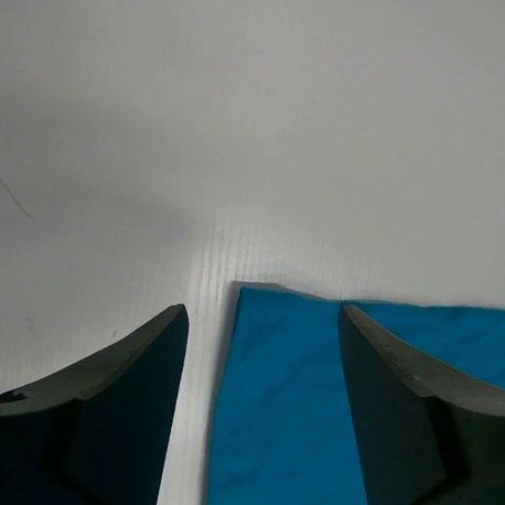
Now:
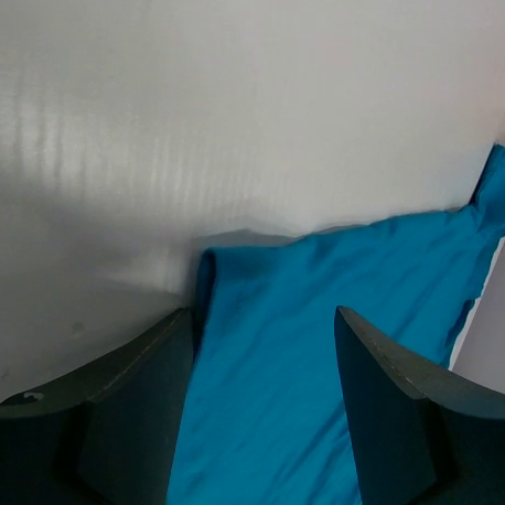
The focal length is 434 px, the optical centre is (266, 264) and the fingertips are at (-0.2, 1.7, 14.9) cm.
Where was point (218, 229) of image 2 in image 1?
[250, 278]
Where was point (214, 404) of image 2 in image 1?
[256, 417]
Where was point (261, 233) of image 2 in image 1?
[291, 288]
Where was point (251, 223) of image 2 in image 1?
[281, 280]
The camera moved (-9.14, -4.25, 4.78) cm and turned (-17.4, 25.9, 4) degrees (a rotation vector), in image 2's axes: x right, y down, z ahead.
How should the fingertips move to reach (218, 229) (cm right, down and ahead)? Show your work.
Same point in image 1: (250, 278)
Lens distortion: small
Corrected for the turn = (250, 278) rotated by (17.4, -25.9, -4) degrees = (24, 143)
Shift in x = 24 - 218 = -194 px
Pixels from centre = 24 - 266 = -242 px
Depth = (focal length * move right - pixels from centre * move ahead) / shift = (434 * (-9.14) - (-242) * 4.78) / (-194) = (-3966.76 - (-1156.76)) / (-194) = -2810 / (-194) = 14.5 cm
Right of the camera = (x - centre x) * depth / focal length = (218 - 266) * 14.5 / 434 = -1.6 cm
Down from the camera = (y - centre y) * depth / focal length = (229 - 264) * 14.5 / 434 = -1.2 cm
From the fingertips = (right, down, depth) - fingertips = (-1.6, -1.2, 14.5) - (-0.2, 1.7, 14.9) = (-1.4, -2.9, -0.4) cm
Between the fingers? no
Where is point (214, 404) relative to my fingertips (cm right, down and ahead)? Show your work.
Same point in image 1: (256, 417)
Lens distortion: small
Corrected for the turn = (256, 417) rotated by (17.4, -25.9, -4) degrees = (56, 294)
Shift in x = 56 - 214 = -158 px
Pixels from centre = 56 - 266 = -210 px
Depth = (focal length * move right - pixels from centre * move ahead) / shift = (434 * (-9.14) - (-210) * 4.78) / (-158) = (-3966.76 - (-1003.8)) / (-158) = -2962.96 / (-158) = 18.8 cm
Right of the camera = (x - centre x) * depth / focal length = (214 - 266) * 18.8 / 434 = -2.3 cm
Down from the camera = (y - centre y) * depth / focal length = (404 - 264) * 18.8 / 434 = 6.1 cm
From the fingertips = (right, down, depth) - fingertips = (-2.3, 6.1, 18.8) - (-0.2, 1.7, 14.9) = (-2.1, 4.4, 3.9) cm
Between the fingers? no
